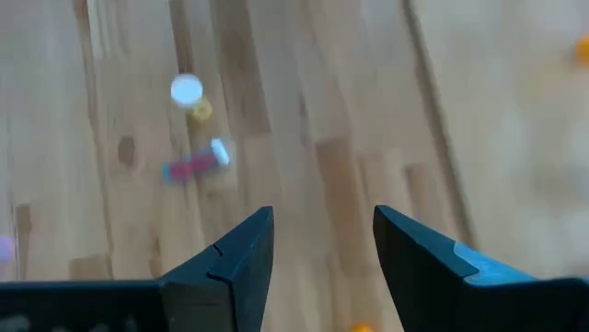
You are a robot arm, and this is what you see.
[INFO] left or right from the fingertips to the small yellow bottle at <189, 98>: left
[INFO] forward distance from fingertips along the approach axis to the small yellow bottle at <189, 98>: 17.1 centimeters
